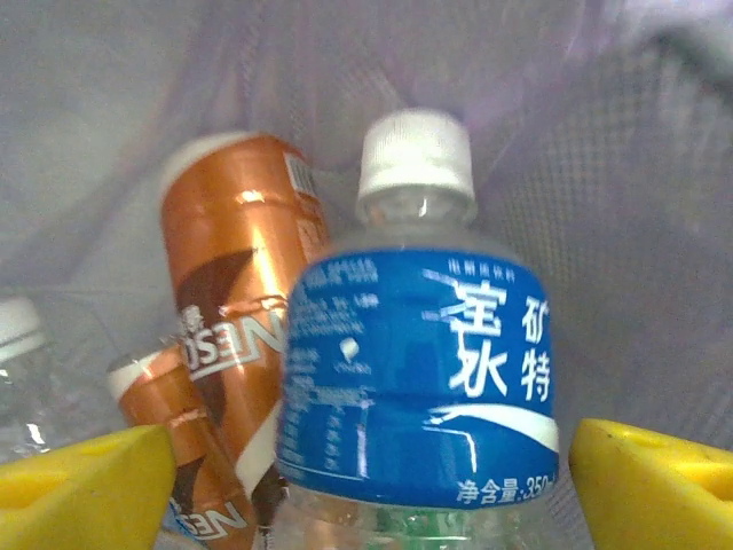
**Question:** To separate the blue-labelled bottle located at (424, 367) from the orange-brown bottle located at (235, 288) by inserting the gripper between them, on which side of the orange-brown bottle located at (235, 288) does it enter in the image, left or right?
**Answer:** right

**Question:** If the blue-labelled bottle located at (424, 367) and the orange-brown bottle located at (235, 288) swapped places, would the blue-labelled bottle located at (424, 367) look bigger to the camera afterward?
**Answer:** no

**Question:** An arrow drawn on the photo from the blue-labelled bottle located at (424, 367) to the orange-brown bottle located at (235, 288) points which way horizontally, left or right?
**Answer:** left

